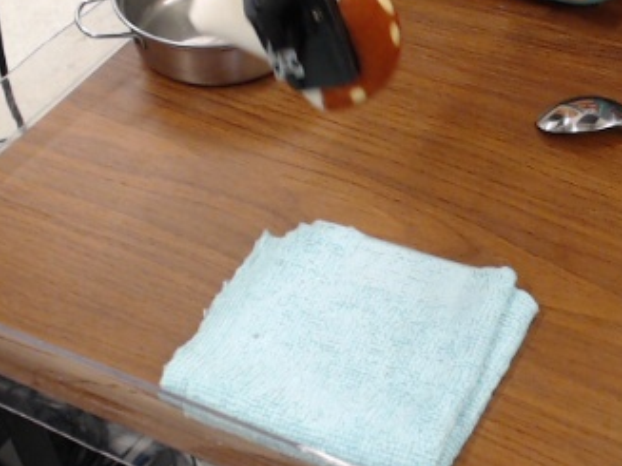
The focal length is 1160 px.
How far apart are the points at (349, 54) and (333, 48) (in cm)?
0.9
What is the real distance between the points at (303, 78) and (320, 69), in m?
0.008
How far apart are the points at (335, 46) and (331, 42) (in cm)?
0.2
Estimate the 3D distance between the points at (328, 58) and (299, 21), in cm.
3.2
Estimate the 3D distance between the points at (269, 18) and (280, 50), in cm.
1.7
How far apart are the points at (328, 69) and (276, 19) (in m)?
0.053
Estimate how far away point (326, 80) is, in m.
0.438
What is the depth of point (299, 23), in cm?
39.8
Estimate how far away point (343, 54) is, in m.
0.419
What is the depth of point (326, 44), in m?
0.412
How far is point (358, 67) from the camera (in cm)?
43.3
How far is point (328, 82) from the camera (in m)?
0.439
